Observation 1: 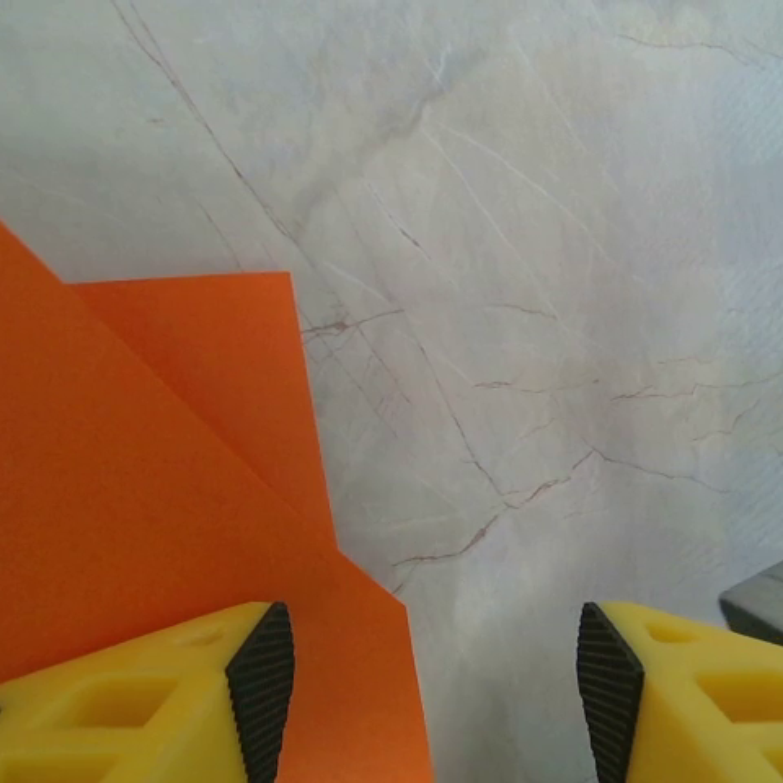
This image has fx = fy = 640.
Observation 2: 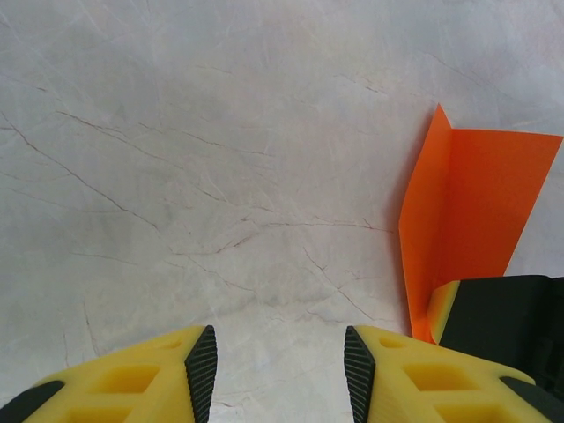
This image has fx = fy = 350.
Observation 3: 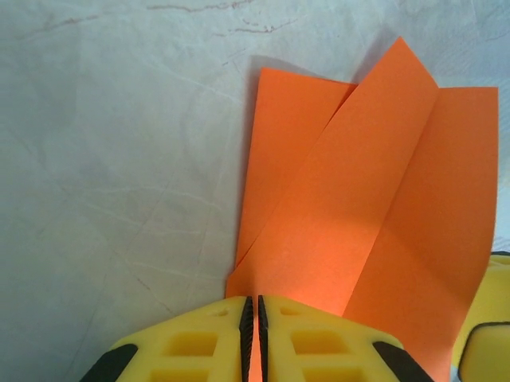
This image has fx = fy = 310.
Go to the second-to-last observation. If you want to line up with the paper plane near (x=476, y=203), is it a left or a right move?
right
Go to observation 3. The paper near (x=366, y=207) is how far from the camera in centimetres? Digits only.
11.4
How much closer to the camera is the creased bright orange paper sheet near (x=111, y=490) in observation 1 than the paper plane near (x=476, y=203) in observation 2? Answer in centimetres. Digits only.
14.2
